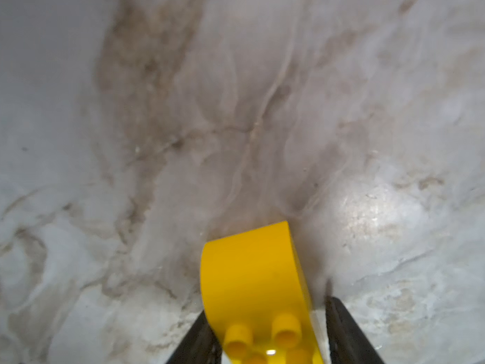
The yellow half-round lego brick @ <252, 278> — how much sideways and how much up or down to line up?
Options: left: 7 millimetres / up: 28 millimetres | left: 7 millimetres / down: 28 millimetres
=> left: 7 millimetres / up: 28 millimetres
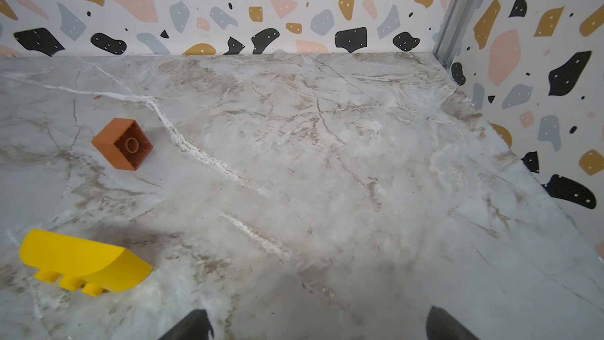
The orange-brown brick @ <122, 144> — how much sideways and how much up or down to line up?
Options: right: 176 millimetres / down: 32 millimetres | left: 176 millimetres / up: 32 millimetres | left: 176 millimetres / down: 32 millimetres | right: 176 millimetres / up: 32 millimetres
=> left: 176 millimetres / up: 32 millimetres
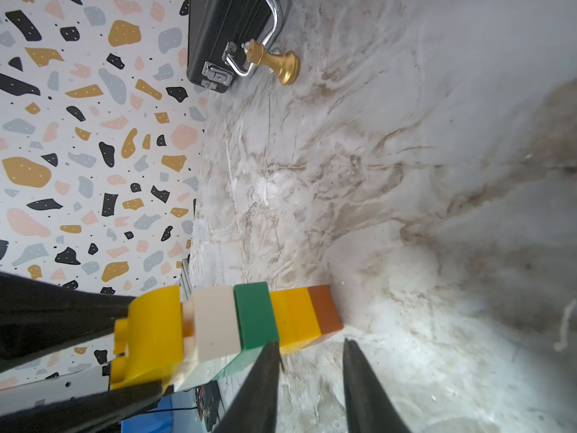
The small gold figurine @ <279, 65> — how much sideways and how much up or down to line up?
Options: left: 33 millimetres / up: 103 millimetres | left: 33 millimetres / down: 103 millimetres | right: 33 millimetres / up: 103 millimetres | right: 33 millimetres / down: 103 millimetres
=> left: 33 millimetres / up: 103 millimetres
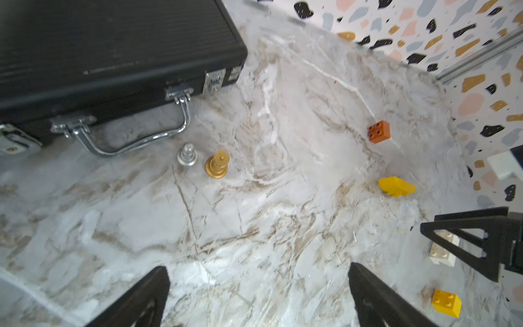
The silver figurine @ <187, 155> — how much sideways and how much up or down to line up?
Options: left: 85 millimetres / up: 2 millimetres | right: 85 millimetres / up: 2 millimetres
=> left: 85 millimetres / up: 2 millimetres
